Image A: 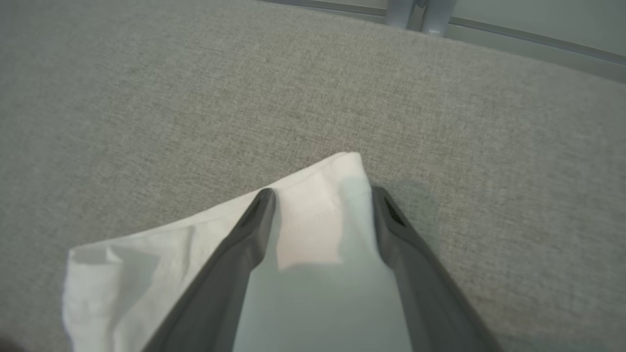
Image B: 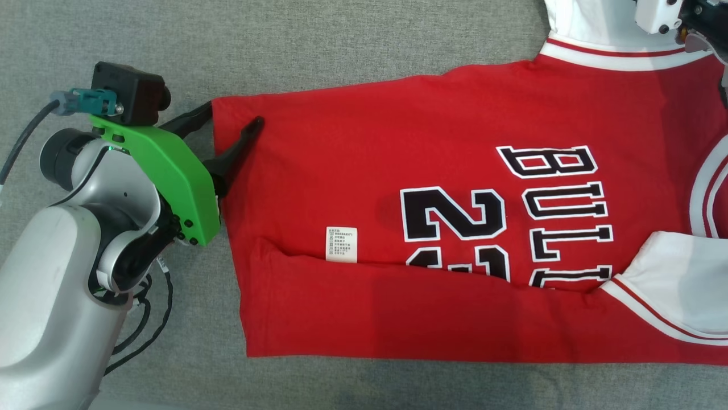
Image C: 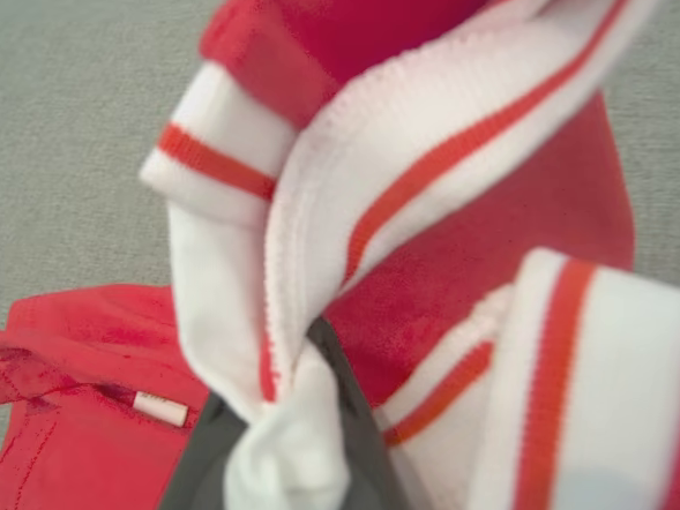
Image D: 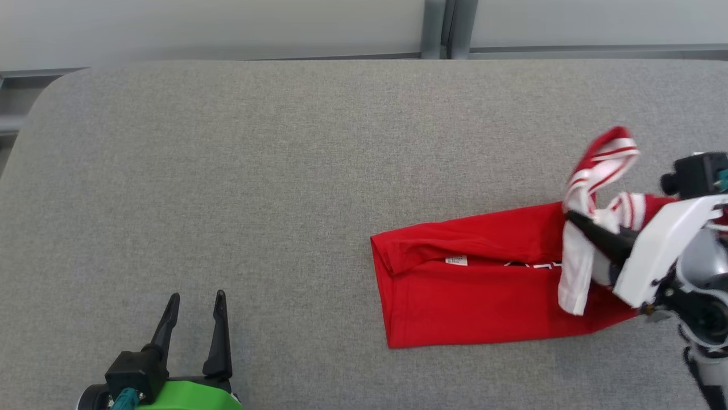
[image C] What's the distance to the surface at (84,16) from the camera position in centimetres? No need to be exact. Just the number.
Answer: 37
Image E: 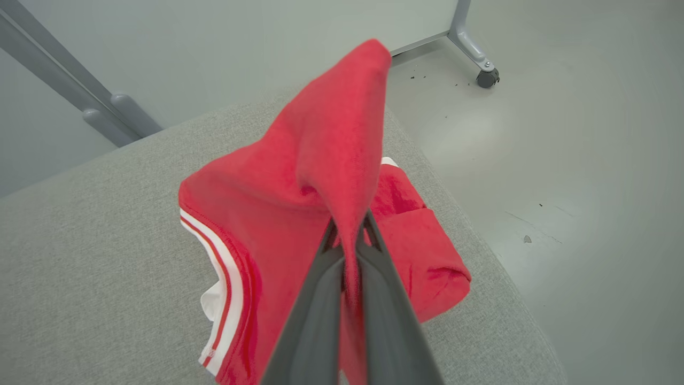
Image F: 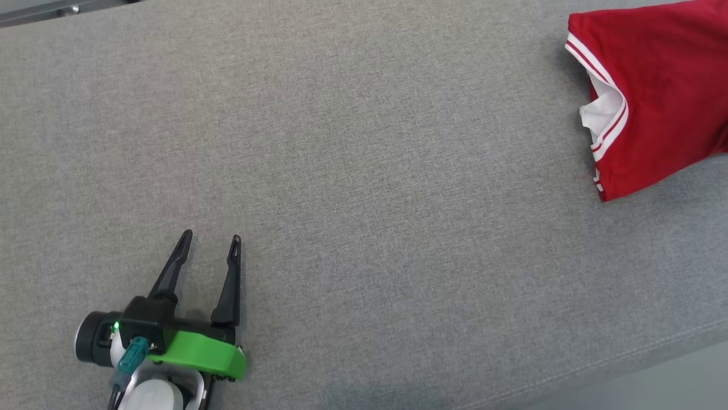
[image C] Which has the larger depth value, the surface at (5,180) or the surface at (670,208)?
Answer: surface at (5,180)
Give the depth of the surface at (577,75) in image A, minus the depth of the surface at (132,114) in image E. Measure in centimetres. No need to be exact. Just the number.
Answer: -44
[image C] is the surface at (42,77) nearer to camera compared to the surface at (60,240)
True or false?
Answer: false
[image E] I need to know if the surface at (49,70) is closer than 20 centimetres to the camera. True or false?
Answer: false
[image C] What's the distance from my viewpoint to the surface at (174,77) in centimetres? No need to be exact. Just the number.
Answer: 31
